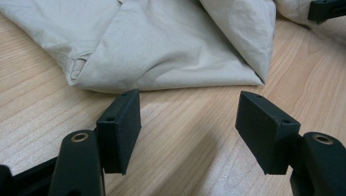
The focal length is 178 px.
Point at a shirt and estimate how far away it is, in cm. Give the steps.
Pixel: (163, 45)
Endpoints: (40, 46), (272, 46)
Size in pixels = 272 - 40 = 232 px
Physical size ≈ 16.0 cm
Distance = focal length * physical size / size in pixels = 178 * 16.0 / 232 = 12.3 cm
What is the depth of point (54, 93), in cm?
10.5
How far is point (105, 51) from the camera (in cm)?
9.3
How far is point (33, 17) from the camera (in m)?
0.11
